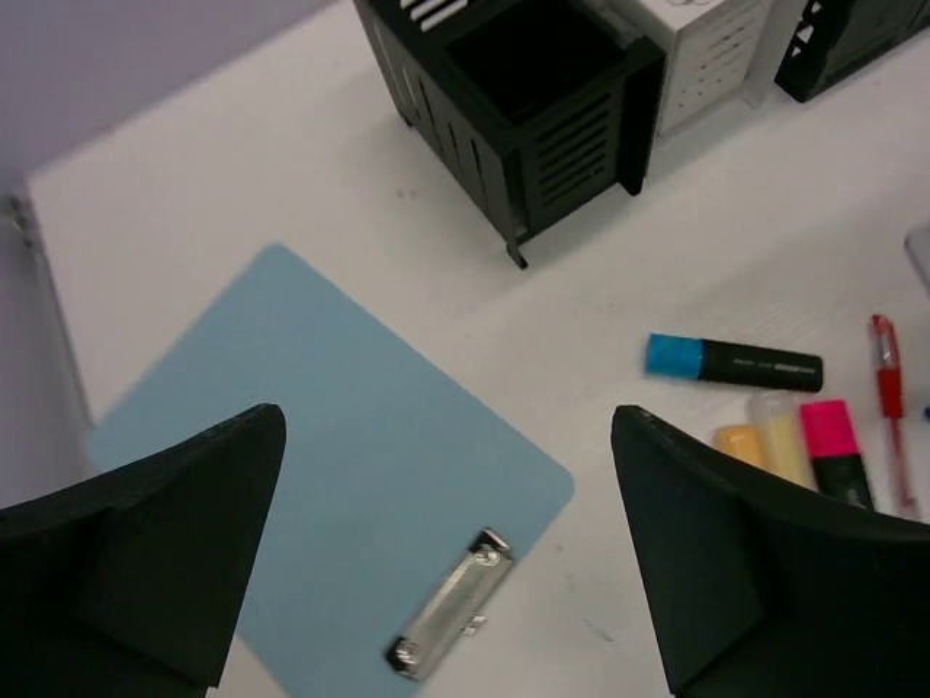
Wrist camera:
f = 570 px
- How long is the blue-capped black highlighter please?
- around 0.103 m
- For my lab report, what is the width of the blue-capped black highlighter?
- around 0.024 m
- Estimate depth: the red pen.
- around 0.348 m
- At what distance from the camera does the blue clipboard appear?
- around 0.379 m
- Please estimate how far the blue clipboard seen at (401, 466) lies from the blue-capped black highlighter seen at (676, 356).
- around 0.191 m
